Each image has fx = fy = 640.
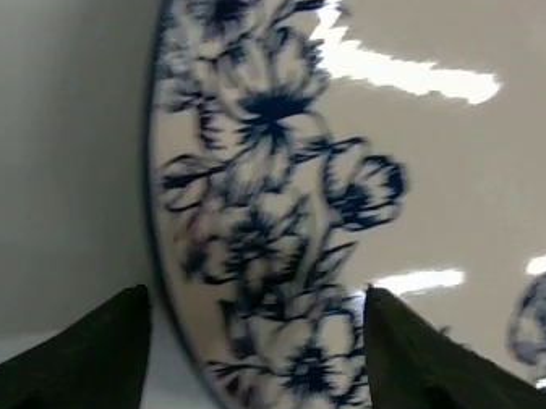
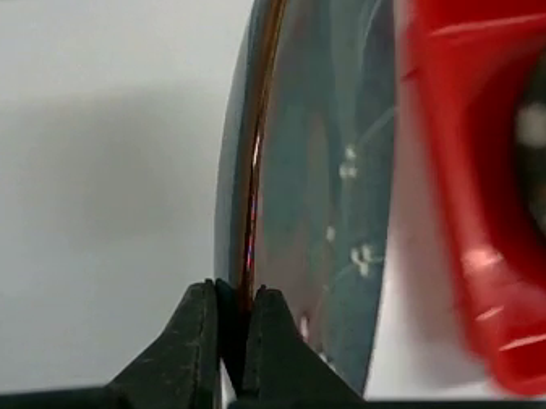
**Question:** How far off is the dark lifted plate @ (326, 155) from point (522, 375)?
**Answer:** The distance is about 28.3 centimetres.

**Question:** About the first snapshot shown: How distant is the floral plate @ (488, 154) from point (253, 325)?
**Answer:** Roughly 7.6 centimetres in a straight line.

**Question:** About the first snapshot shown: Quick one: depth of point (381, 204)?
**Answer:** It's 16.1 centimetres away.

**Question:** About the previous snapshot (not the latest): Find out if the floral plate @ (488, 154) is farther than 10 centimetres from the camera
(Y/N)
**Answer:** Y

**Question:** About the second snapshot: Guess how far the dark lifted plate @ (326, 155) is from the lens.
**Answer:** The dark lifted plate @ (326, 155) sits about 19.4 centimetres away.

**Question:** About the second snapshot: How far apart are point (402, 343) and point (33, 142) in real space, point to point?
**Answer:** It comes to 30.3 centimetres.

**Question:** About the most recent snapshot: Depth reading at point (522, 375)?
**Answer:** The camera is 40.2 centimetres from point (522, 375).

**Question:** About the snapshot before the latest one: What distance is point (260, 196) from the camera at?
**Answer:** Maybe 14.8 centimetres.

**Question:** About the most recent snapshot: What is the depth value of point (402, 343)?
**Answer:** That's 46.3 centimetres.

